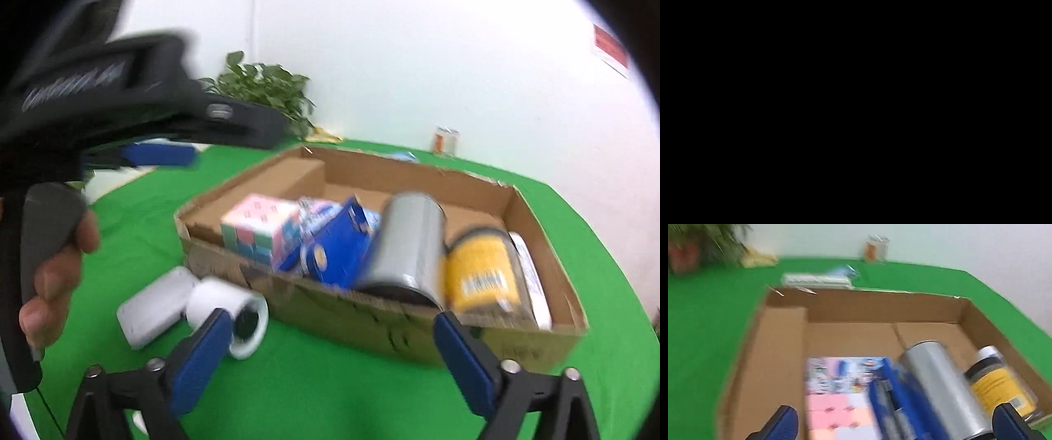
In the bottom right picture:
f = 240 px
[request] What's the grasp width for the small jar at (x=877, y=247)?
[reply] 10.1 cm
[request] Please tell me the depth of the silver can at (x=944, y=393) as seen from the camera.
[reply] 26.2 cm
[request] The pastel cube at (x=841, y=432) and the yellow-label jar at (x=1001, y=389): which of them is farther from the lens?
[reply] The yellow-label jar
